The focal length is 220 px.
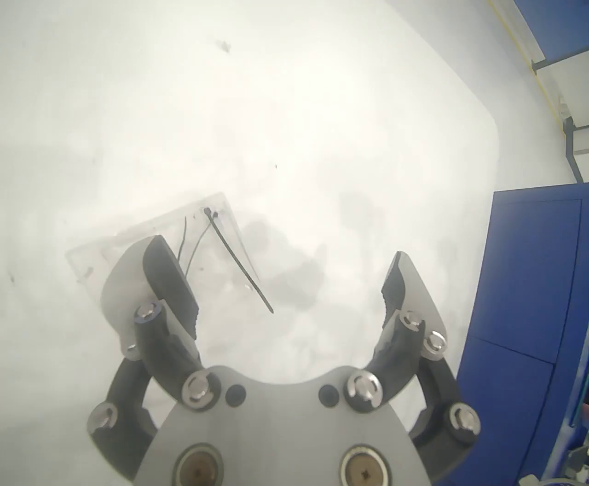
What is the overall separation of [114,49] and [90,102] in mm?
46

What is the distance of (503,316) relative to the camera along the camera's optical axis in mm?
375

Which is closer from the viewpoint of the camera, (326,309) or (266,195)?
(266,195)

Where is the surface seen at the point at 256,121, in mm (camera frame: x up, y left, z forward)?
(109, 26, 194)

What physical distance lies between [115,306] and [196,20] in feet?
0.746

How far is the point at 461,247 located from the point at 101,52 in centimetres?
47.9

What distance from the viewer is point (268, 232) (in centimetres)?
20.4

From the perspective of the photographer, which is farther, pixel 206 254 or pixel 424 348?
pixel 206 254

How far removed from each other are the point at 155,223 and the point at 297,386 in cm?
15.7

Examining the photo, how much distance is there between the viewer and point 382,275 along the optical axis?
268 millimetres

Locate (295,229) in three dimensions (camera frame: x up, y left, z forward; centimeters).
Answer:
(1.4, -1.0, 21.5)

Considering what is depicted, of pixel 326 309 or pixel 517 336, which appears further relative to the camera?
pixel 517 336

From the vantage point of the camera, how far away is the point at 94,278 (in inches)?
5.91

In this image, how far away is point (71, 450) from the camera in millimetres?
144

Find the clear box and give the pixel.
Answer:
[89, 263]

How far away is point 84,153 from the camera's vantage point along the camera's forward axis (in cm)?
14.5

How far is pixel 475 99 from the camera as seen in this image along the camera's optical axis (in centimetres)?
34.3

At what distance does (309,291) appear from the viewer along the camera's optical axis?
0.737ft
